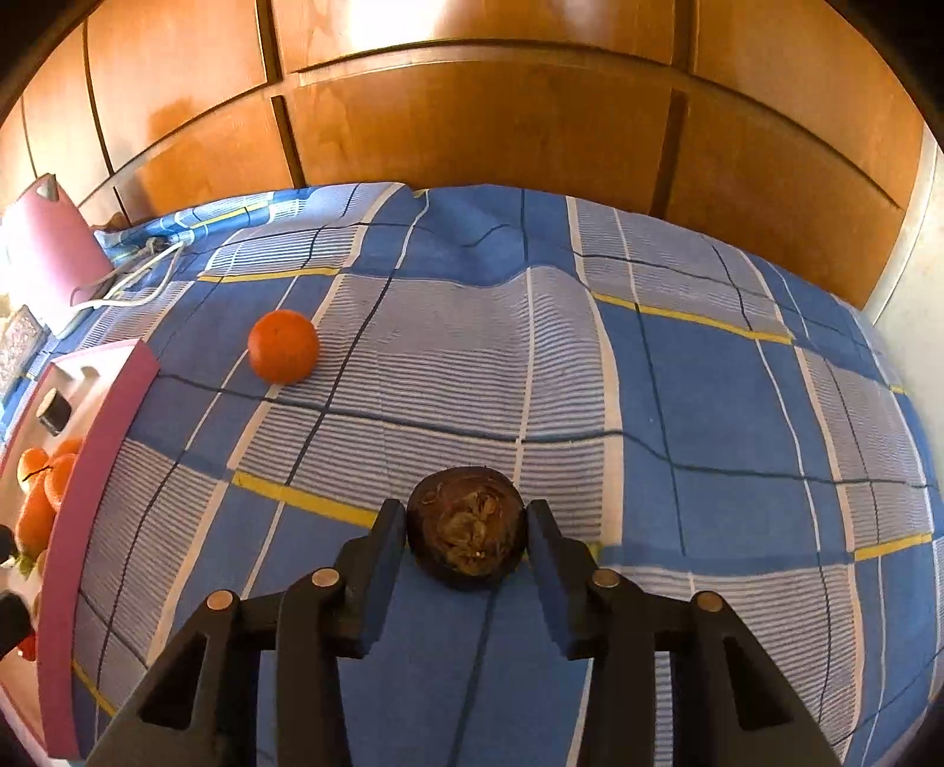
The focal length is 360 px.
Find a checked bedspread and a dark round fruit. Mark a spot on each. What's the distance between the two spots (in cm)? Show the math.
Checked bedspread: pixel (708, 413), depth ≈ 15.8 cm
Dark round fruit: pixel (466, 540), depth ≈ 11.0 cm
Gap in the image plane ≈ 13.2 cm
Depth gap = 15.8 − 11.0 = 4.8 cm
Total distance = √(gap in the image plane² + depth gap²) = √(13.2² + 4.8²) = 14.0 cm
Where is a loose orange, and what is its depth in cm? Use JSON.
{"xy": [284, 347], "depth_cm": 16.2}
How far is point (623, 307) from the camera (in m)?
0.20
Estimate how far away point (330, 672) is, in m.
0.05
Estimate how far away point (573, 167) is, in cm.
27.7
